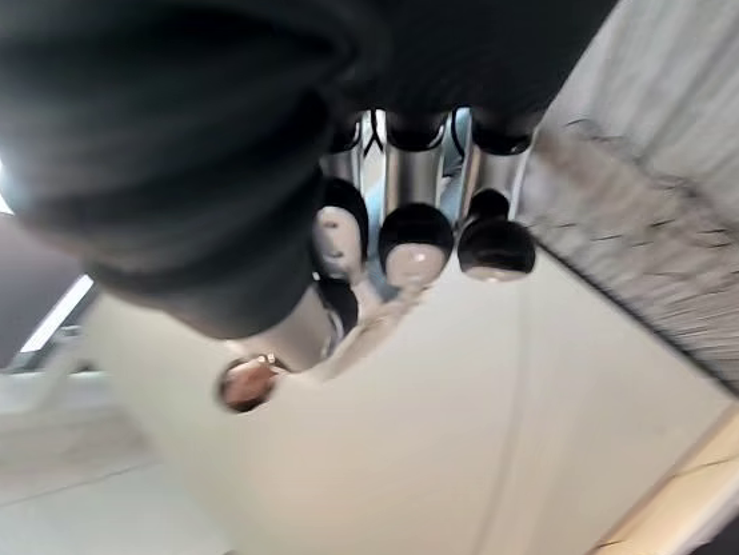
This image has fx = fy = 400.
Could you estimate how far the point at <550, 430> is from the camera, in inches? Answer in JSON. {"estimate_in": 64.4}
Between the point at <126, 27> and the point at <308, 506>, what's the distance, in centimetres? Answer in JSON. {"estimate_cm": 222.7}
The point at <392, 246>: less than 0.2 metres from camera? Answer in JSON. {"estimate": true}
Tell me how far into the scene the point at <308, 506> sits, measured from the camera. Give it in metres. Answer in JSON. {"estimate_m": 1.932}
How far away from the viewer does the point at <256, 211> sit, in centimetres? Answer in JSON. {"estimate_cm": 7.0}
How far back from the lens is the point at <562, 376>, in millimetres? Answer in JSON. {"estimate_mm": 1636}
